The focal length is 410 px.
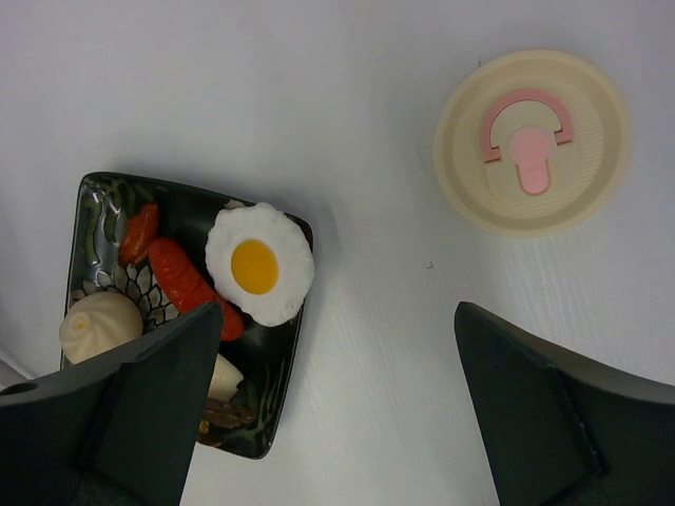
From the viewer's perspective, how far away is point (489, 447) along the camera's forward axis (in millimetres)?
116

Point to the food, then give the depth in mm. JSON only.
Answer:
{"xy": [258, 263], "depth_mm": 289}

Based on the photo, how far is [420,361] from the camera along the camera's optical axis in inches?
11.89

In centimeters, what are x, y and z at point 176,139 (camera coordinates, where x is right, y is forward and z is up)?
(-12.9, 32.0, 9.2)

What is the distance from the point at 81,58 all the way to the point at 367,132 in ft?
0.793

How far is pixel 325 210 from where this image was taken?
0.303 metres

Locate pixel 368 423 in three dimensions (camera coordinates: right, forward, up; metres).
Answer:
(0.021, 0.316, -0.127)

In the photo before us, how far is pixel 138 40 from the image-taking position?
317 millimetres

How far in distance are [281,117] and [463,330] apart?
0.728 ft

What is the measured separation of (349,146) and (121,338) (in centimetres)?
21.9

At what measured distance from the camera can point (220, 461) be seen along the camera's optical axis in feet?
1.139

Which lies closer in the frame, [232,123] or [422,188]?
[422,188]

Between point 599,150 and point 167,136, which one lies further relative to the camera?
point 167,136

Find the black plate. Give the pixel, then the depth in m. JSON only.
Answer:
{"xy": [107, 206], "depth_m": 0.314}

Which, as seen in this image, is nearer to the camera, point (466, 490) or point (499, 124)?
point (499, 124)

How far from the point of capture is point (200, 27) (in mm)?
305

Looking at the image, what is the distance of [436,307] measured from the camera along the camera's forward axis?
295 millimetres

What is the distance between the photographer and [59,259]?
356 millimetres

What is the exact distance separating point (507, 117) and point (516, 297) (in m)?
0.119
